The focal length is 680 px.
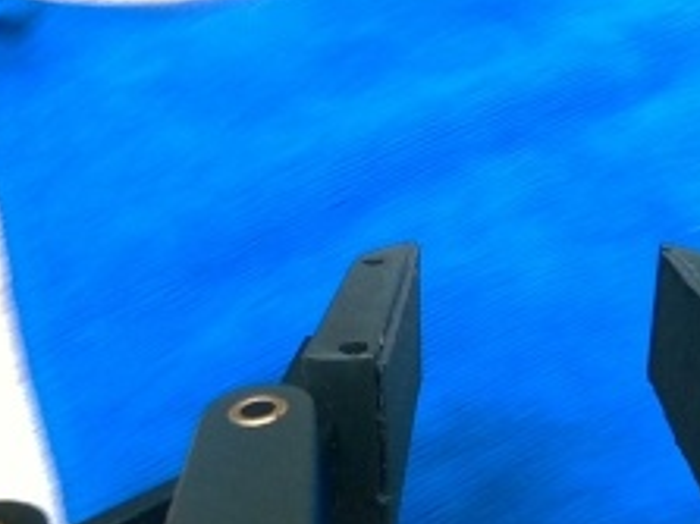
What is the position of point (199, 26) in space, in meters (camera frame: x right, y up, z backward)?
(-0.043, 0.070, -0.213)

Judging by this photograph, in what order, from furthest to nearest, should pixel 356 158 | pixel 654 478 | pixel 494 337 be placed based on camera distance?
pixel 356 158 → pixel 494 337 → pixel 654 478

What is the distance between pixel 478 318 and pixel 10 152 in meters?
0.129

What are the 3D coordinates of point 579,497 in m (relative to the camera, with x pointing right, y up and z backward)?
(0.047, -0.048, -0.133)

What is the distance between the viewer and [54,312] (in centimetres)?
16.7

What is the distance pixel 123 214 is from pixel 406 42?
0.094m

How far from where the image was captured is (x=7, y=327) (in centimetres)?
17.0

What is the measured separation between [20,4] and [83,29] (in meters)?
0.021

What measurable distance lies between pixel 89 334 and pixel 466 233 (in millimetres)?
89

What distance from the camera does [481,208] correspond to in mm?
174

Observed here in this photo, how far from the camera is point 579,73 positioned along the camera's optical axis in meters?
0.193

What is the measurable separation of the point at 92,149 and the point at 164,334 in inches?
2.38

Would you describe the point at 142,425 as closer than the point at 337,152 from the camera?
Yes

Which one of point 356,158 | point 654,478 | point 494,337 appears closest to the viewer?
point 654,478

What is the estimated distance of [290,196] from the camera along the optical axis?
0.582 ft

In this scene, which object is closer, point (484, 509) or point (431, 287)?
point (484, 509)

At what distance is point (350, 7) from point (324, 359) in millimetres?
165

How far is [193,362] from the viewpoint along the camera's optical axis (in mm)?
157

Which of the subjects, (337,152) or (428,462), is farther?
(337,152)

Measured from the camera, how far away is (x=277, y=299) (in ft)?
0.539

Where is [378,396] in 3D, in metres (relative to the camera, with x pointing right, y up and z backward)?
(0.003, -0.015, -0.076)

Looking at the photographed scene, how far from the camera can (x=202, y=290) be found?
0.545ft

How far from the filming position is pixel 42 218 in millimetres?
182
